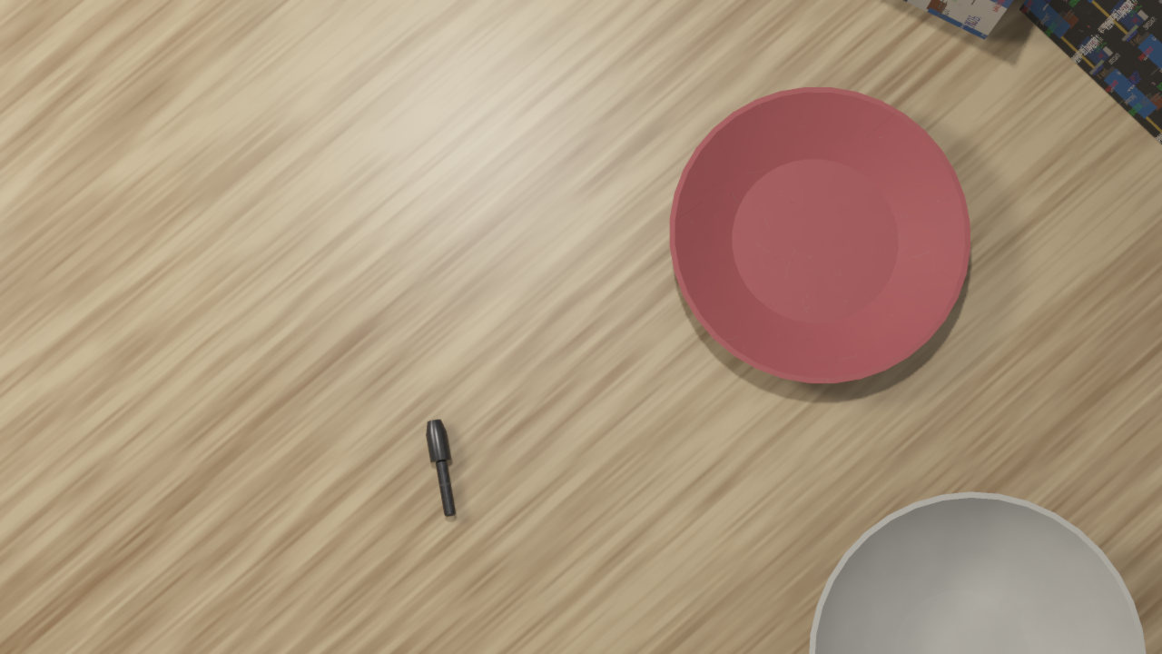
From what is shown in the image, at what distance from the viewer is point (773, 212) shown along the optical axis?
3.418 ft

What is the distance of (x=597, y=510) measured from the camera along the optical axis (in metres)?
1.023

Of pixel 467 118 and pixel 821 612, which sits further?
pixel 467 118

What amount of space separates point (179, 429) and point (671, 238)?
0.284 m

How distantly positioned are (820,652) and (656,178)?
27.0 cm

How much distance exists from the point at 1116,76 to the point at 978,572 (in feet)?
0.908

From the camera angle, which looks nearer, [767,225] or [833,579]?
[833,579]

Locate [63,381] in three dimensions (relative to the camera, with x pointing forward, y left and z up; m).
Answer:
(1.032, 0.280, -0.030)

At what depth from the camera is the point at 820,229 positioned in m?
1.041

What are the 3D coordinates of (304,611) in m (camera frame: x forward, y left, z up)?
(1.015, 0.147, -0.151)

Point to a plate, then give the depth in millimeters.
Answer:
[820, 234], 1040 millimeters

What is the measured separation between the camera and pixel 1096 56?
103.1 cm

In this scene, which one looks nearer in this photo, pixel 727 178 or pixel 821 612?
pixel 821 612

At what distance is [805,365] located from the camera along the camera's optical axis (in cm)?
101.5

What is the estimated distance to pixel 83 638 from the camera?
3.323ft

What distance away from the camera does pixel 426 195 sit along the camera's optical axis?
1.047 m

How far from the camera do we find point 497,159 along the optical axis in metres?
1.050

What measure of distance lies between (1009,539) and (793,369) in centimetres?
14.3
